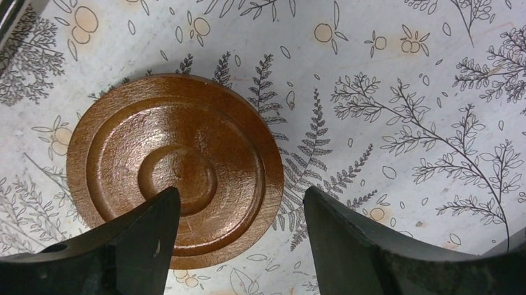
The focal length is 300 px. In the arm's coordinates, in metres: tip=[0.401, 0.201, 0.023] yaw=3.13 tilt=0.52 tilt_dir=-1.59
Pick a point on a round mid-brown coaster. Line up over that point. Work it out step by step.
Round mid-brown coaster: at (171, 131)
Where the gripper would land: (241, 186)
Gap right in the picture ≈ -0.034 m
Gap up in the picture ≈ 0.029 m
Picture right, in the arm's axes = (cos(yaw), sin(yaw)) = (cos(3.13), sin(3.13)) = (-1.000, 0.012)
Picture up, in the arm's axes = (-sin(yaw), cos(yaw)) = (-0.012, -1.000)
Move = gap right * picture right + gap up * picture up = -0.034 * (-1.000, 0.012) + 0.029 * (-0.012, -1.000) = (0.034, -0.029) m
New position = tip + move = (0.401, 0.201) + (0.034, -0.029) = (0.435, 0.172) m
Length of the move = sqrt(0.034^2 + (-0.029)^2) = 0.045 m
Already lined up (within 0.02 m)? 0.045 >= 0.02, so no
